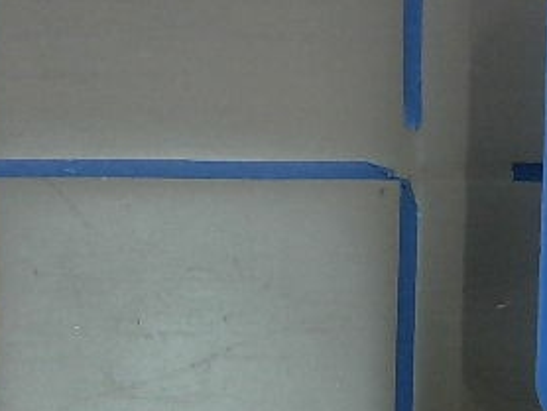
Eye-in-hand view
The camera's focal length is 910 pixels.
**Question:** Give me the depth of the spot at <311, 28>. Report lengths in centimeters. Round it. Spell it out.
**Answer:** fifty-one centimetres

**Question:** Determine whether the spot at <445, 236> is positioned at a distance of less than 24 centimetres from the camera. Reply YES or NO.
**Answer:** NO

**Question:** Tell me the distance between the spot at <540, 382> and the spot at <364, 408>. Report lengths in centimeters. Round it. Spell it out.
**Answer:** ten centimetres

